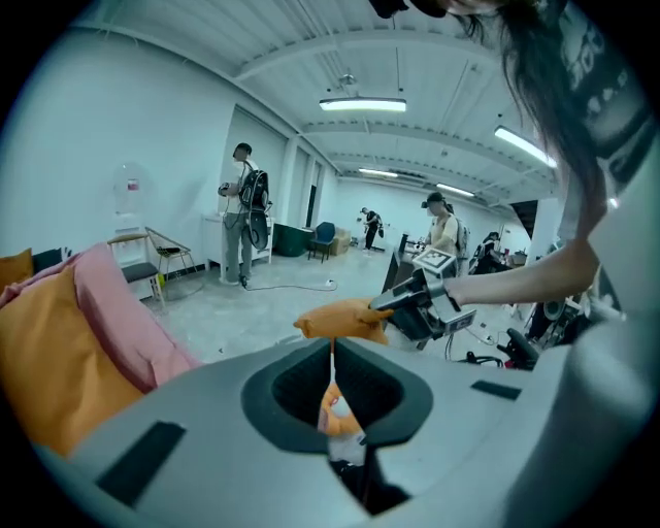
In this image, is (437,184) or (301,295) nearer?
(301,295)

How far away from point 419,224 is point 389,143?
2.517 metres

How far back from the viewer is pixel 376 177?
4.399 metres

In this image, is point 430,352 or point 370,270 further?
point 370,270

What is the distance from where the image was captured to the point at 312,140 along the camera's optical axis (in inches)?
124.58

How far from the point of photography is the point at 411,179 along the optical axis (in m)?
4.097

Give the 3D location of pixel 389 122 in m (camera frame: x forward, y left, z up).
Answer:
(2.114, -1.046, 2.489)

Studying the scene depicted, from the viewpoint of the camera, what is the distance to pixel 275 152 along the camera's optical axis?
2689 mm

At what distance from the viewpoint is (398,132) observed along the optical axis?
2.163 m

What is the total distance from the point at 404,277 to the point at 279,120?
136.56 inches

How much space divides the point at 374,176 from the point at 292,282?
13.761 ft

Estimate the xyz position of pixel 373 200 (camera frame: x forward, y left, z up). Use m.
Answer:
(4.621, -1.362, 1.921)

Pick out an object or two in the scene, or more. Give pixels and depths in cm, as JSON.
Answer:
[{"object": "small pillow", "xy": [340, 321], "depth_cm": 28.6}]

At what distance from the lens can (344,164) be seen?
4.397m

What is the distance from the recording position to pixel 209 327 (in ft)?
3.318

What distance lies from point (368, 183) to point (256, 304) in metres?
4.708

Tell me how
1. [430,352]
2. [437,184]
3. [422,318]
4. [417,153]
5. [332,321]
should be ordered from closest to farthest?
1. [422,318]
2. [332,321]
3. [430,352]
4. [417,153]
5. [437,184]

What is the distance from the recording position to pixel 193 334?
34.97 inches
